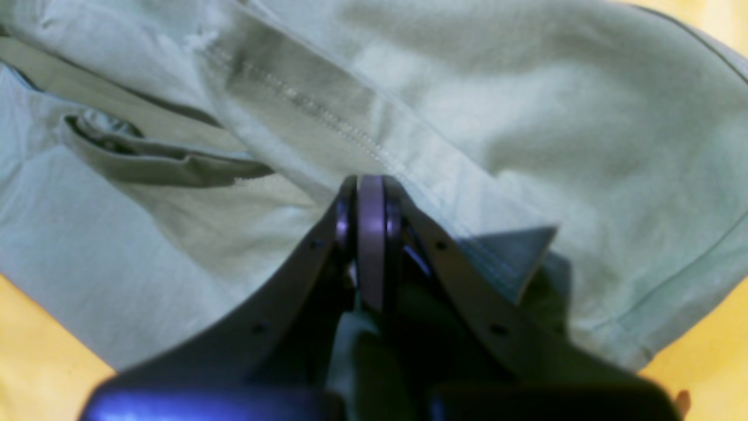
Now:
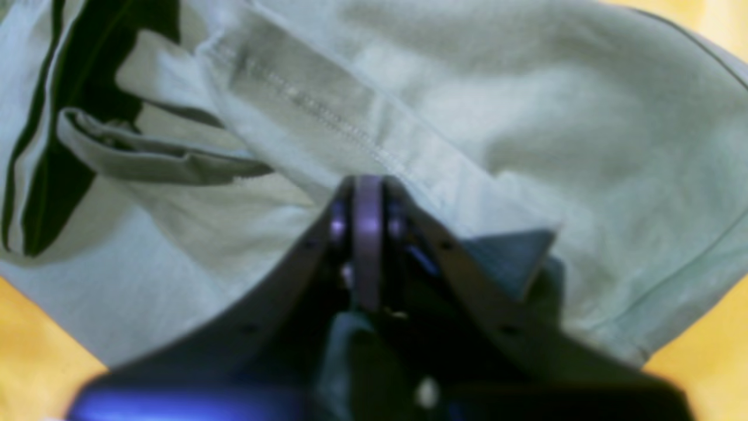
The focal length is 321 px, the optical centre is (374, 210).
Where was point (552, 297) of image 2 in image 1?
[558, 299]
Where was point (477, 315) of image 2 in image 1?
on the gripper
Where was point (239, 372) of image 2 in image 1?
on the gripper
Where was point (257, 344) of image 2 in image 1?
on the gripper
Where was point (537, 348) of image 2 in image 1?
on the gripper
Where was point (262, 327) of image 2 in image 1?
on the gripper
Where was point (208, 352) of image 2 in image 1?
on the gripper
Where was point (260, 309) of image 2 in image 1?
on the gripper
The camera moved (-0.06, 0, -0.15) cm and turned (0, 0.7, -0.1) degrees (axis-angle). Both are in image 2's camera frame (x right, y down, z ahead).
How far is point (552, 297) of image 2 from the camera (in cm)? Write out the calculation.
Match in image 1: (558, 299)
Lens distortion: small
Corrected for the turn = (558, 299) rotated by (0, -0.7, 0.1) degrees = (553, 299)
Parallax in y = 299 - 297 = 2 px, too small to triangulate
Estimated depth ≈ 11.0 cm
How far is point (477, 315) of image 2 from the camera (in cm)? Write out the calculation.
Match in image 1: it moves with the camera, so can't triangulate
Estimated depth ≈ 6.1 cm
